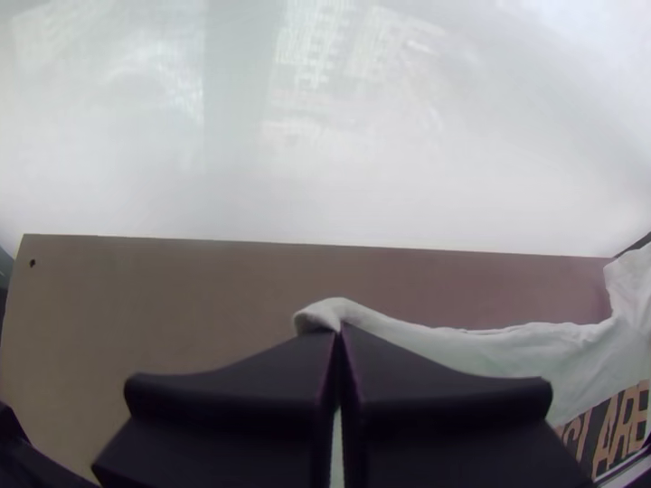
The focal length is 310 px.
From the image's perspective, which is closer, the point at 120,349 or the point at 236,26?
the point at 120,349

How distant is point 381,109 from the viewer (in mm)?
319

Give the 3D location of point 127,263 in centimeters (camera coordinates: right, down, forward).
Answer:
(-14.7, 1.4, 19.8)

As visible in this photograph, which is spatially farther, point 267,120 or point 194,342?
point 267,120

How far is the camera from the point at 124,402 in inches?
6.00

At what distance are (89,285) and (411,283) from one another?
0.843ft

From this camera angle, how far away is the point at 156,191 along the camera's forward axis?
33.5 cm

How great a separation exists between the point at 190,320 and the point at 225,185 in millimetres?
202

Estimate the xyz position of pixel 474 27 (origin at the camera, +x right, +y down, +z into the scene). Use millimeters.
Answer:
(163, -244, 257)

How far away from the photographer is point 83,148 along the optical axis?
0.283m

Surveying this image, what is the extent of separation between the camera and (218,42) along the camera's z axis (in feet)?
0.772

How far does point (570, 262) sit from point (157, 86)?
0.545m

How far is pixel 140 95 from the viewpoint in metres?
0.254

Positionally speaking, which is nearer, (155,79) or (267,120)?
(155,79)

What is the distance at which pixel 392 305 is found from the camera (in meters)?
0.236

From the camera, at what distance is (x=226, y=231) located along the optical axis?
0.343 meters

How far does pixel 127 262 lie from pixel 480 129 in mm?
411
